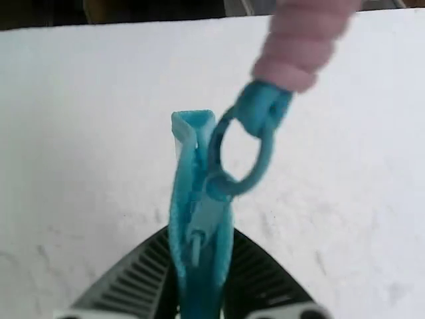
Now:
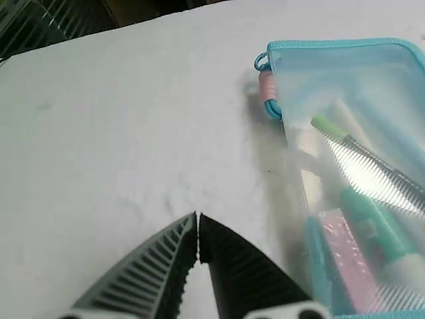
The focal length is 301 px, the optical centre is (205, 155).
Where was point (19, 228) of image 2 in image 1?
out of view
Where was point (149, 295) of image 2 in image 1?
on the gripper
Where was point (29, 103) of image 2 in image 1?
out of view
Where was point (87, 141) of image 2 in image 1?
out of view
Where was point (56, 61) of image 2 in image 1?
out of view
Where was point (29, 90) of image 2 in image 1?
out of view
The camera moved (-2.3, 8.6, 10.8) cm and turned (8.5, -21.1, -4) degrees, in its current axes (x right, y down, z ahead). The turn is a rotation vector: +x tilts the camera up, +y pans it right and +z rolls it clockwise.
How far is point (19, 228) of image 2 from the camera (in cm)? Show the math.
Same point in image 1: out of view, so can't triangulate
Depth: about 24.5 cm
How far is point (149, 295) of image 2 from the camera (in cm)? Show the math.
Same point in image 1: it moves with the camera, so can't triangulate
Depth: about 8.7 cm
